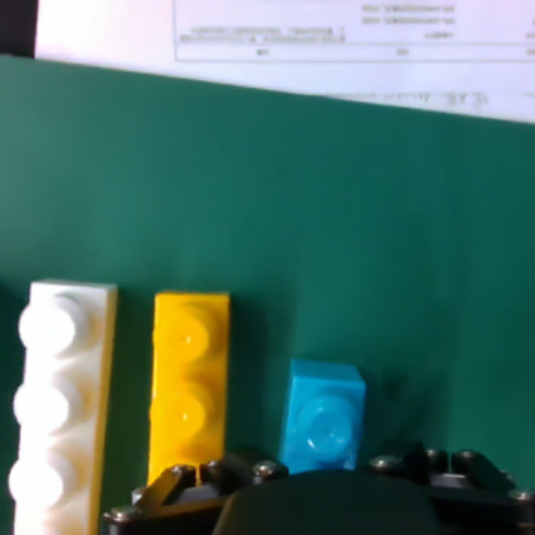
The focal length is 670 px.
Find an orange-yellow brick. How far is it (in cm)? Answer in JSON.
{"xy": [189, 335], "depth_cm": 27.7}
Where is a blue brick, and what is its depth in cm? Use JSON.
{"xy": [321, 431], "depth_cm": 26.8}
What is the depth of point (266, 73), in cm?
30.9
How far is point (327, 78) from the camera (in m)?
0.31
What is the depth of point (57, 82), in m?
0.30
